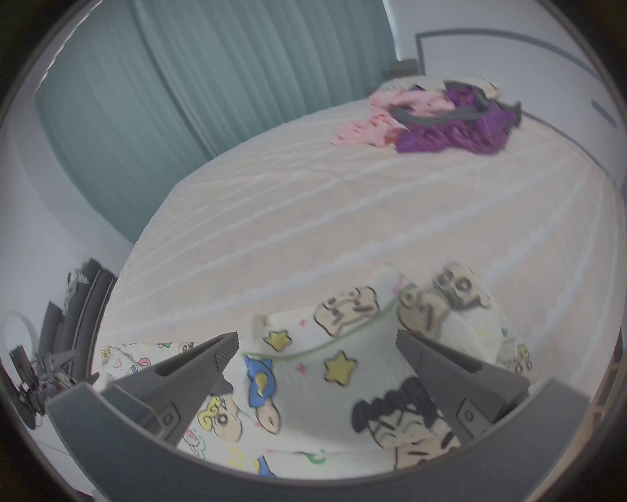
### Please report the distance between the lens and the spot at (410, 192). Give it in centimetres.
20.3 centimetres.

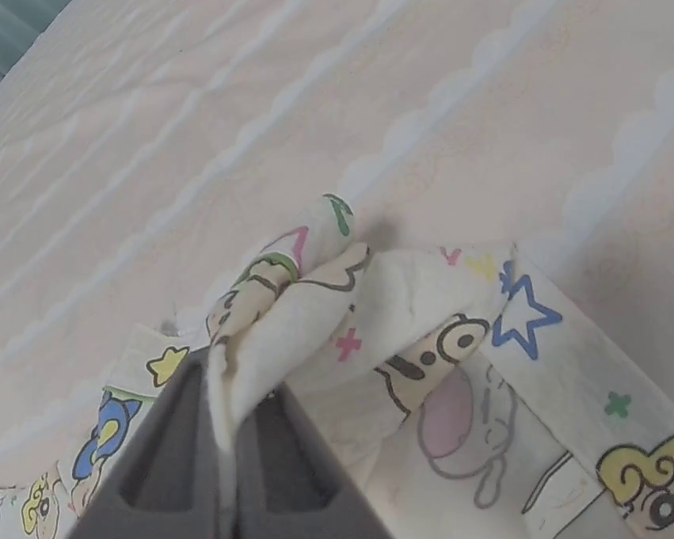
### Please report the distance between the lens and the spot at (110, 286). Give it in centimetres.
23.9 centimetres.

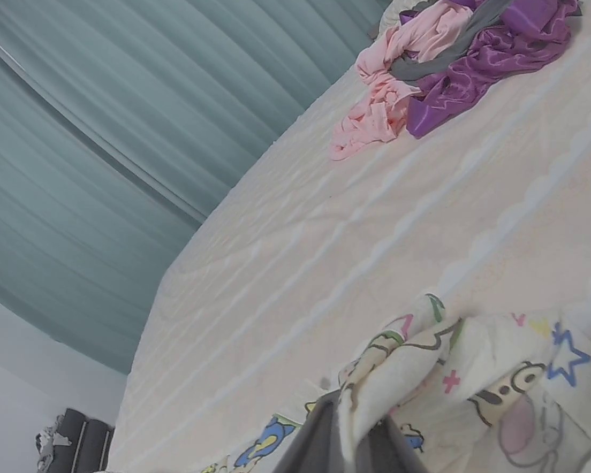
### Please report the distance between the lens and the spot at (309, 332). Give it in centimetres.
24.9 centimetres.

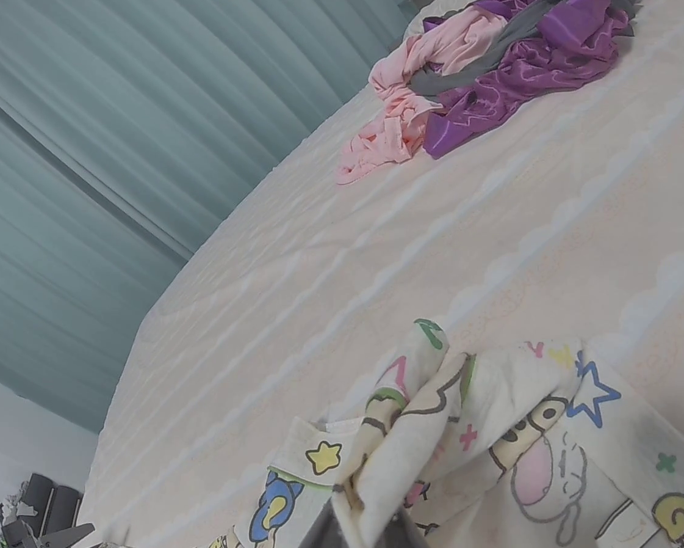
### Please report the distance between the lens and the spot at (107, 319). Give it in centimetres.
155.9 centimetres.

